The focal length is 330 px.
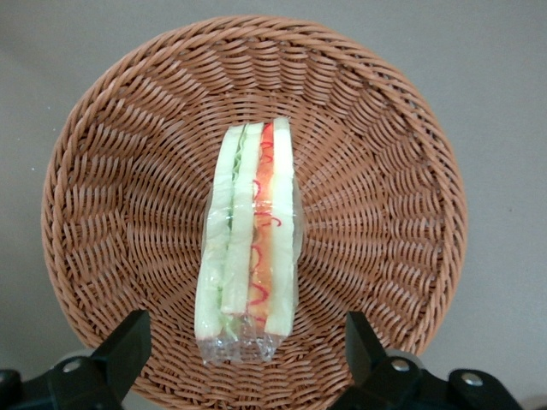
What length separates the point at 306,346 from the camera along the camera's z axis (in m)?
0.28

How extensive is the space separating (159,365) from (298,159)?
0.641 feet

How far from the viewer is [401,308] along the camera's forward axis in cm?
24.8

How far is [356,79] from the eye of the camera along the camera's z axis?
21.5 centimetres

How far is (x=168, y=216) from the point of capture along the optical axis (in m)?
0.27

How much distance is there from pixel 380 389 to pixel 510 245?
0.851 feet

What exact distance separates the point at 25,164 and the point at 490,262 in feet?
1.33

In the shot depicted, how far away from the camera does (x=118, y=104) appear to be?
22.5 centimetres

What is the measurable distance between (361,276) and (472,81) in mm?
179

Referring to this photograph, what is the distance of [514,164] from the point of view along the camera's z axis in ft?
0.89

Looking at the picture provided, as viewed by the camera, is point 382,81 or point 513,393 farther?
point 513,393

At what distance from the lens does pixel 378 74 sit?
213 mm

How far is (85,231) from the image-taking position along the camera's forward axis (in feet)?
0.81

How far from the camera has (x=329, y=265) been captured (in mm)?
269

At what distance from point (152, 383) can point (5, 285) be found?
0.17m

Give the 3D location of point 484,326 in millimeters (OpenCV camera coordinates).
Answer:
(190, 109, 294)

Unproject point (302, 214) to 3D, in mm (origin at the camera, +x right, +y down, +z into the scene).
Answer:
(22, 7, 247)

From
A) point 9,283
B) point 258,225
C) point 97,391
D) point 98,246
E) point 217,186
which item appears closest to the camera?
point 97,391

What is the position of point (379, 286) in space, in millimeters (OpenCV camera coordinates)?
(87, 67, 271)

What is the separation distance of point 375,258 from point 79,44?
11.48 inches

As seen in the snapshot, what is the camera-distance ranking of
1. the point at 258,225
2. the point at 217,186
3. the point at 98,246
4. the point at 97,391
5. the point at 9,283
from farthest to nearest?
the point at 9,283 → the point at 98,246 → the point at 217,186 → the point at 258,225 → the point at 97,391

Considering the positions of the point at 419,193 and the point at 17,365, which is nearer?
the point at 419,193

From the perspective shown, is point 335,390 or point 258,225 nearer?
point 258,225
